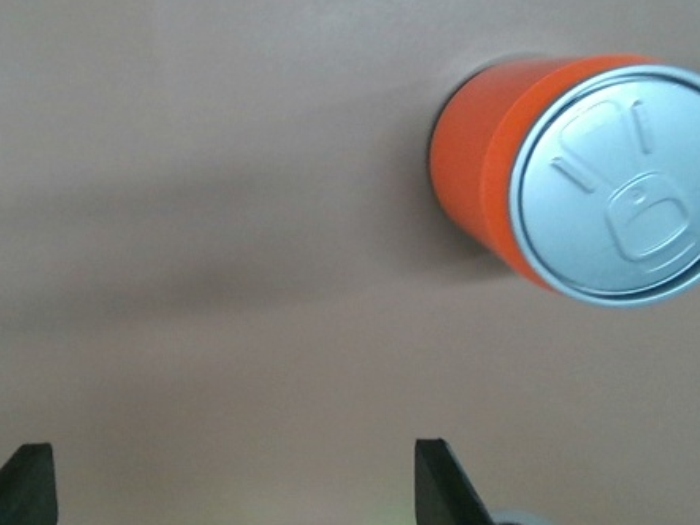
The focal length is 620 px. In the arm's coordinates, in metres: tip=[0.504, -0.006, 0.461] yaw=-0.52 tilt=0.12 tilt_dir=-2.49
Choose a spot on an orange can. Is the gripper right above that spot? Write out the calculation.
Orange can: at (601, 172)
Going straight down, the gripper lands at: (281, 182)
Offset right in the image ~ 0.219 m
Offset up in the image ~ 0.036 m
Image right, in the arm's axes = (cos(yaw), sin(yaw)) = (cos(-0.52), sin(-0.52)) = (0.868, -0.497)
Image up, in the arm's axes = (-sin(yaw), cos(yaw)) = (0.497, 0.868)
Move = offset right * image right + offset up * image up = 0.219 * (0.868, -0.497) + 0.036 * (0.497, 0.868) = (0.208, -0.078) m
Goal = tip + move = (0.504, -0.006) + (0.208, -0.078) = (0.712, -0.084) m
Length of the move = sqrt(0.208**2 + (-0.078)**2) = 0.222 m
Lined up (within 0.02 m)? 0.222 >= 0.02, so no
